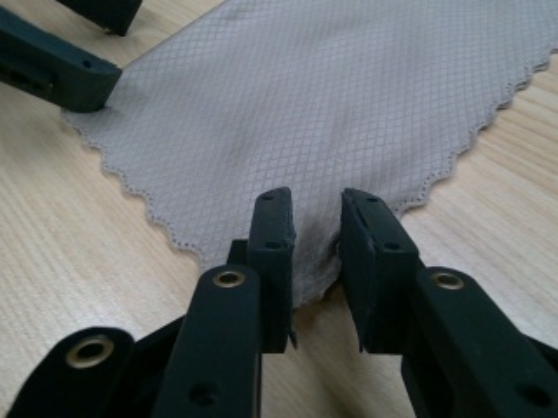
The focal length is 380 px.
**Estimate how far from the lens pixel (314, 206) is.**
4 inches

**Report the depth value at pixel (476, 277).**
4 inches

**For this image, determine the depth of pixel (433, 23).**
6 inches

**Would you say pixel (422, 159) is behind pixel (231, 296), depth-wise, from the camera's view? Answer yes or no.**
Yes

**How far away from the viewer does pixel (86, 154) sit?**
5 inches

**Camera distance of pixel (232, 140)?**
5 inches

